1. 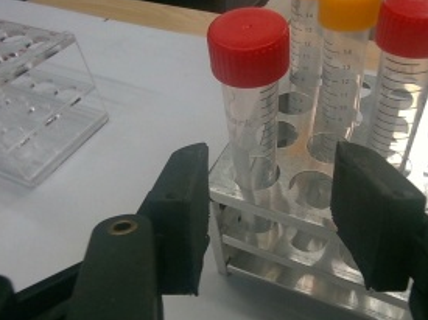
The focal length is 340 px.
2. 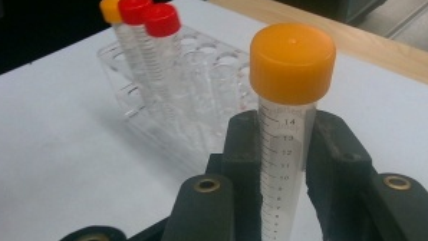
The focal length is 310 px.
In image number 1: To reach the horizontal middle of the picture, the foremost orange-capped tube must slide left.
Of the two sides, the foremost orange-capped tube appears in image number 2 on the right.
